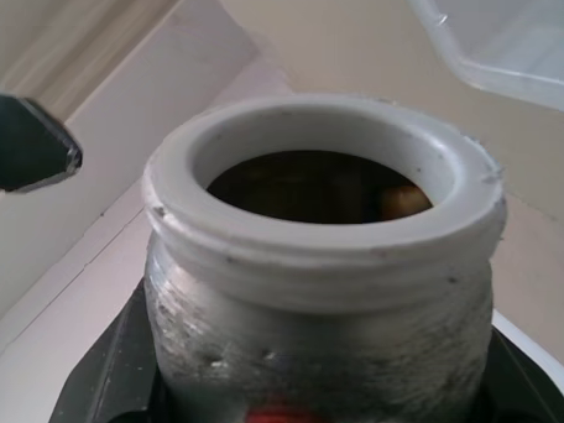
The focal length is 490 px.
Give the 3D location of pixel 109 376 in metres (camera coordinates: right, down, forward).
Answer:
(-0.023, 0.022, 0.062)

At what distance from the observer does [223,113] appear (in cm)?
6.5

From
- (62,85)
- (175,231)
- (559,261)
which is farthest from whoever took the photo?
(62,85)

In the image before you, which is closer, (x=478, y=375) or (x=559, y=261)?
(x=478, y=375)

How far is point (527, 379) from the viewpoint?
6.8 cm

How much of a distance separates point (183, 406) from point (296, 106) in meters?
0.042

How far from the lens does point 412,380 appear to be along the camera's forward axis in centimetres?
5.6

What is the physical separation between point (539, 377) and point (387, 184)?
34 mm

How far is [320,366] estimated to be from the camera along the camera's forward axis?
0.176ft

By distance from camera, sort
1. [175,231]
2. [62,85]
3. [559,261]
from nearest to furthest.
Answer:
[175,231], [559,261], [62,85]

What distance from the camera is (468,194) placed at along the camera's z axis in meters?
0.059

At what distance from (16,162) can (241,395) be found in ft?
0.451

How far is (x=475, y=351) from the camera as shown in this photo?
0.202ft

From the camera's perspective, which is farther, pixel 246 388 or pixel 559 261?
pixel 559 261

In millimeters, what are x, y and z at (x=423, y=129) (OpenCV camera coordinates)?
(18, -10, 64)

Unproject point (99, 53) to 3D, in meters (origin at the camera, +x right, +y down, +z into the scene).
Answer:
(-0.376, -0.325, 0.995)

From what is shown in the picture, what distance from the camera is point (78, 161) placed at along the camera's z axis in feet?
0.496

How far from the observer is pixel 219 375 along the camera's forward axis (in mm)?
56

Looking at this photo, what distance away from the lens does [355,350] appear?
5.4 cm

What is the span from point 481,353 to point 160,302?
1.63 inches

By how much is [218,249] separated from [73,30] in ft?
3.472

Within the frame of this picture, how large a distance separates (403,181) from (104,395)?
48 millimetres

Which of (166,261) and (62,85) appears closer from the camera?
(166,261)
